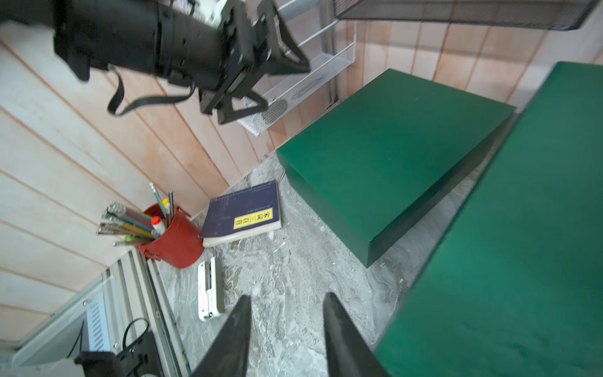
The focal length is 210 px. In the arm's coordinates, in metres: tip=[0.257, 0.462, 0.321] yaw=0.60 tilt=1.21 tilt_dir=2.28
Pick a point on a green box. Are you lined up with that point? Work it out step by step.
Green box: at (380, 159)
Spot straight below the gripper: (347, 365)
Gap right in the picture ≈ 0.108 m
Gap up in the picture ≈ 0.245 m
Picture right, in the arm's axes = (cos(yaw), sin(yaw)) = (cos(0.60), sin(0.60)) = (0.825, 0.565)
Picture up, in the arm's axes = (-sin(yaw), cos(yaw)) = (-0.565, 0.825)
Move = gap right × picture right + gap up × picture up = 0.108 × (0.825, 0.565) + 0.245 × (-0.565, 0.825) = (-0.049, 0.263) m
Target = tip + move = (0.257, 0.462) + (-0.049, 0.263) = (0.208, 0.725) m
Distance to move = √((-0.049)² + 0.263²) = 0.268 m
Lined up (within 0.02 m)? 0.268 ≥ 0.02, so no
